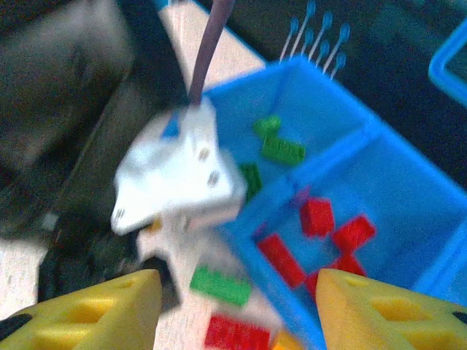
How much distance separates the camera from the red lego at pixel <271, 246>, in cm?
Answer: Somewhere near 34.3 cm.
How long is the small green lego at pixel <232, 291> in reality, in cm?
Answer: Around 6.3 cm long.
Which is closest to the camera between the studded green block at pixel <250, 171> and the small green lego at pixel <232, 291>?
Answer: The small green lego, it seems.
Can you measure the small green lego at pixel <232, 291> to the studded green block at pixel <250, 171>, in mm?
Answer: About 160 mm, straight-line.
